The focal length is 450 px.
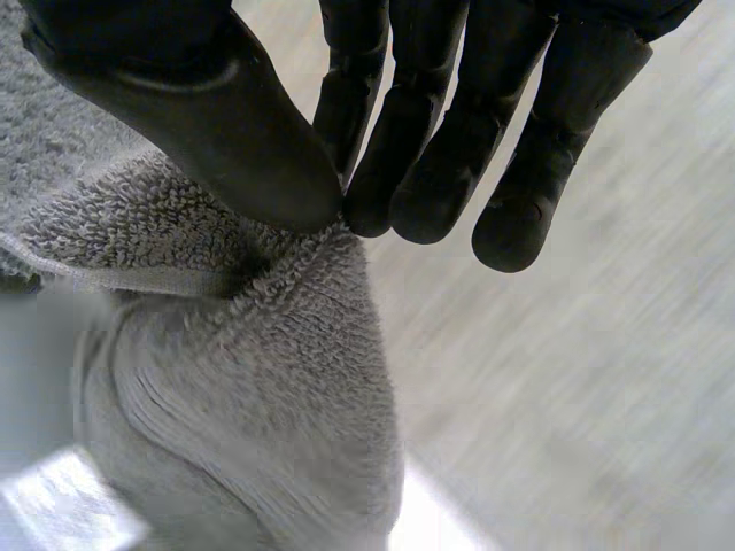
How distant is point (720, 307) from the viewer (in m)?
0.480

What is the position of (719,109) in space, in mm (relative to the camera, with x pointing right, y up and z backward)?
(391, 178, -492)

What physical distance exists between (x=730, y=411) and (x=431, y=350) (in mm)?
324

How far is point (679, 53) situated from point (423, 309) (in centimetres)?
41.9

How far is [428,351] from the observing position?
594 mm

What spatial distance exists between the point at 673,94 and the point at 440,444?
0.499 meters

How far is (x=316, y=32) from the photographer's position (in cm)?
68.7

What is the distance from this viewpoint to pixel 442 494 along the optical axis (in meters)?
0.575

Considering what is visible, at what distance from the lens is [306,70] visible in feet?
2.265

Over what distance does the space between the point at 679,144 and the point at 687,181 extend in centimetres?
4.4

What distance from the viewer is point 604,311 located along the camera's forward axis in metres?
0.520

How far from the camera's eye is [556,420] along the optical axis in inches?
20.94

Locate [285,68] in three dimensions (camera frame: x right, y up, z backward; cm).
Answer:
(-12.2, 31.9, -70.5)

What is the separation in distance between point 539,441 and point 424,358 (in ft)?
0.550

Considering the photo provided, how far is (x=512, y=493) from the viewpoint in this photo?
1.787 feet

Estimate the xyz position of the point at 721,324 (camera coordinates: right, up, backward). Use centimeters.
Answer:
(38.3, -5.6, -47.8)

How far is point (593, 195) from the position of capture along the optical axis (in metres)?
0.532

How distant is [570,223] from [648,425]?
0.795 feet
